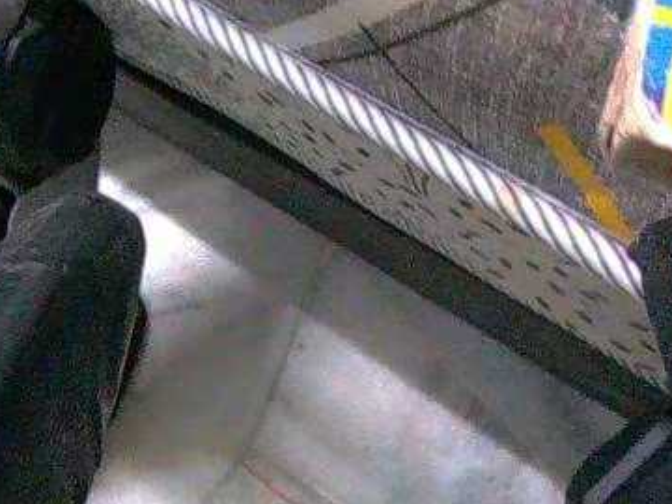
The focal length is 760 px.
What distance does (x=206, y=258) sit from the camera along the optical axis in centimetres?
63.2

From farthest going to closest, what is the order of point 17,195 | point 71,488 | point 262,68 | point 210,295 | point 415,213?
point 210,295 > point 17,195 > point 415,213 > point 262,68 > point 71,488

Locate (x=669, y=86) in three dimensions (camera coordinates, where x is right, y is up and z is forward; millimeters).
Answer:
(42, 21, 95)

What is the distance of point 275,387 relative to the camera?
595 mm

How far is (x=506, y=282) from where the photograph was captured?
310 millimetres

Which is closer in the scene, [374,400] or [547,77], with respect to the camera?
[547,77]

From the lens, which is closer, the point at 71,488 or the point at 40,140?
the point at 71,488

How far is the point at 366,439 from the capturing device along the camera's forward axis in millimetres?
572

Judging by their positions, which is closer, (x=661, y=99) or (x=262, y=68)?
(x=661, y=99)

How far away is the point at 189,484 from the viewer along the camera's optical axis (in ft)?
1.942

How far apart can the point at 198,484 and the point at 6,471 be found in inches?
21.89

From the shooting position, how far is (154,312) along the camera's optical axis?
63.1cm

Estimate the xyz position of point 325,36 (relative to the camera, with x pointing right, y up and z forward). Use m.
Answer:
(-0.002, 0.053, 0.184)

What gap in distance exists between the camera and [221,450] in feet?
1.944

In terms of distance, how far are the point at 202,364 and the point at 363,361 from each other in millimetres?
130

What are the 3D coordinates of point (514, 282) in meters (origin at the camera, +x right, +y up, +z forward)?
(0.071, -0.012, 0.303)

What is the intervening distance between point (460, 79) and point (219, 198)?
1.618ft

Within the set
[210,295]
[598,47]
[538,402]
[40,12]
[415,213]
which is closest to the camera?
[598,47]

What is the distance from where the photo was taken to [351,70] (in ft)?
0.624

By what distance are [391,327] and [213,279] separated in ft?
0.499

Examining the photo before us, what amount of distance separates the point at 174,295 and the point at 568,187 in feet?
1.628

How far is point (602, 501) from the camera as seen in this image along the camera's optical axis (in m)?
0.234
